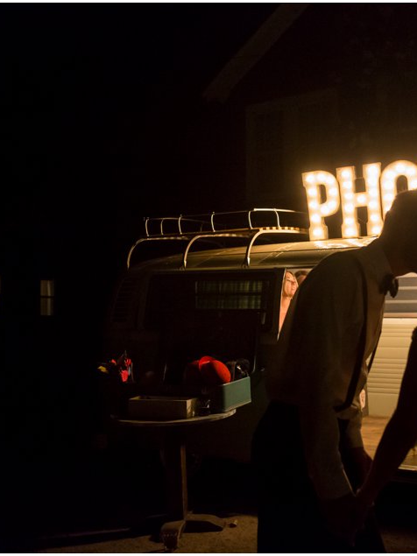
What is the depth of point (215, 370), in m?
5.582
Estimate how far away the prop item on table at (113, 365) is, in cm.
635.9
